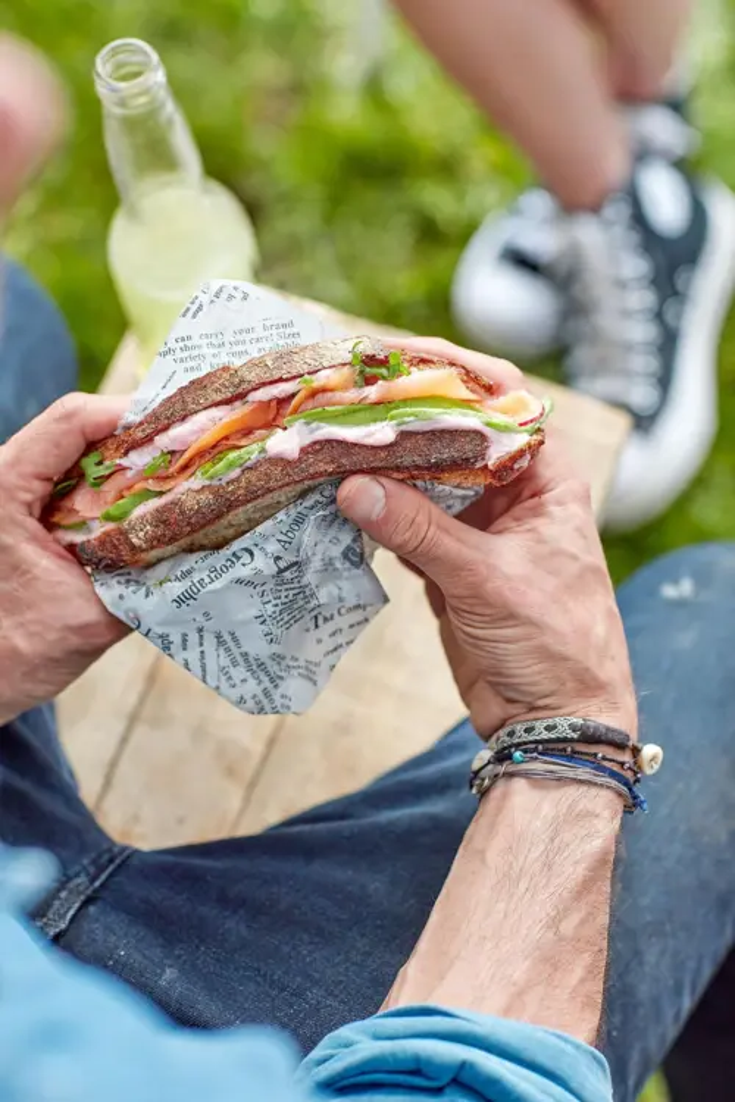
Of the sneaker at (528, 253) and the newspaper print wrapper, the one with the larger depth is the sneaker.
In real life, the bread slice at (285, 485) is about 171mm long.
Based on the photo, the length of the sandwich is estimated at 171mm.
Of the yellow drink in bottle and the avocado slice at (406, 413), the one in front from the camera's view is the avocado slice.
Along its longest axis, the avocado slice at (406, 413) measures 85mm.
